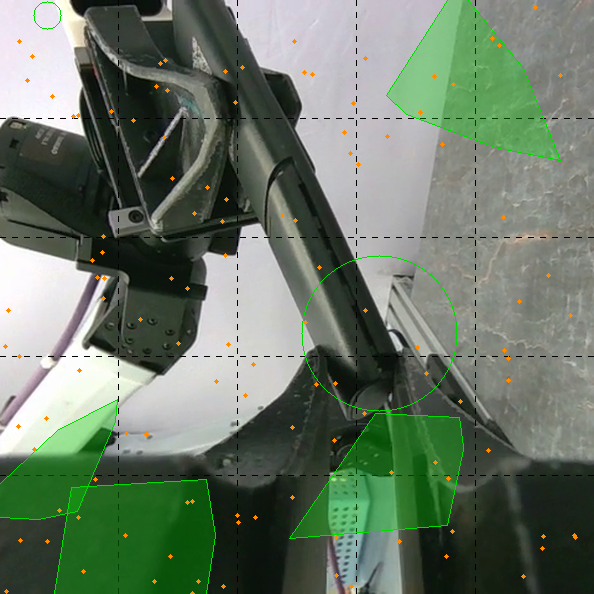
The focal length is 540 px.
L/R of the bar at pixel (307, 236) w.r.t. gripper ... Left.
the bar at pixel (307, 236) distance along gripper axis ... 2.0 cm.
